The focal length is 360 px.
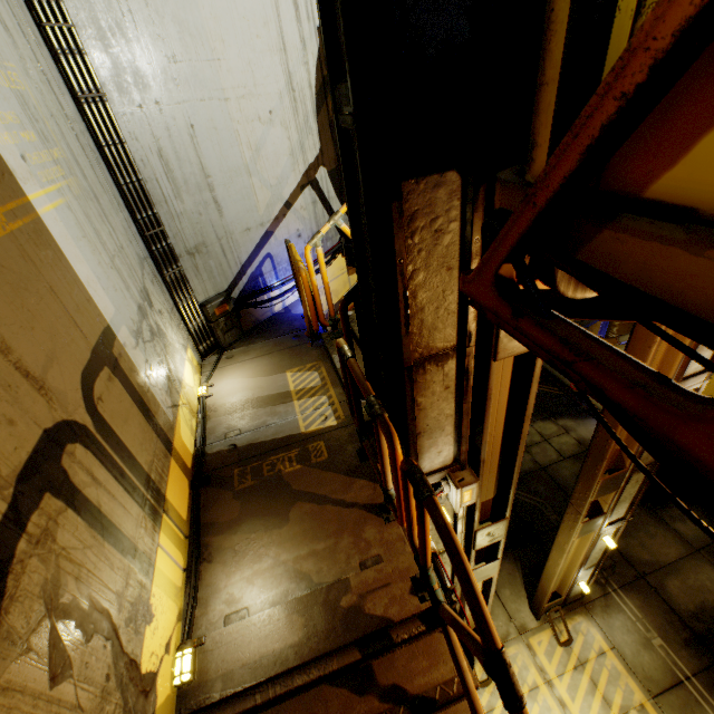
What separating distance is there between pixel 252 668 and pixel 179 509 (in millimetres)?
1481

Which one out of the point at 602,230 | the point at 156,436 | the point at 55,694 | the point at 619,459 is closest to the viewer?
the point at 602,230

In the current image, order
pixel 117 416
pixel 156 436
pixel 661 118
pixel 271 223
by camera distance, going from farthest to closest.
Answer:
1. pixel 271 223
2. pixel 156 436
3. pixel 117 416
4. pixel 661 118

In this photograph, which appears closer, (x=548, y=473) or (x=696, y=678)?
(x=696, y=678)

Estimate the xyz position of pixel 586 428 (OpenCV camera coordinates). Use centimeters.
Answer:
(697, 219, 1086)

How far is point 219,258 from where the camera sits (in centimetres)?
557

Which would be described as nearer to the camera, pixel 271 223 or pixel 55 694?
pixel 55 694

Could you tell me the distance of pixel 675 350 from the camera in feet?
11.6

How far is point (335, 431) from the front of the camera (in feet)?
13.5

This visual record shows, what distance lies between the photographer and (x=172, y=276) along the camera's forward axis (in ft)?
16.4

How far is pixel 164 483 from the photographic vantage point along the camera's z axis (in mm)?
3211

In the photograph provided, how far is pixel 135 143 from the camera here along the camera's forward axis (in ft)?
14.1

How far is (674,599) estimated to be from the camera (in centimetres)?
725

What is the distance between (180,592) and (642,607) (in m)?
8.97

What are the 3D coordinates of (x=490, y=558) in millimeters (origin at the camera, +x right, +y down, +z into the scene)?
(1899, 2869, 5086)

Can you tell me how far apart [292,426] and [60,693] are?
2.82 meters

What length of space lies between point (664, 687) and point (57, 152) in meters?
11.5

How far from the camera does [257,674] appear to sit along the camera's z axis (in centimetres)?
244

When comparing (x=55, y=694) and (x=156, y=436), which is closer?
(x=55, y=694)

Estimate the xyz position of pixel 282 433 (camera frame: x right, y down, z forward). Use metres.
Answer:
(-0.88, 0.90, 4.21)

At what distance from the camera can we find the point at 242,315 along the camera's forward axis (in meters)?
6.20

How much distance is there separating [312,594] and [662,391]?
2794 mm

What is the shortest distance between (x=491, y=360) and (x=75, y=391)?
2.90 m
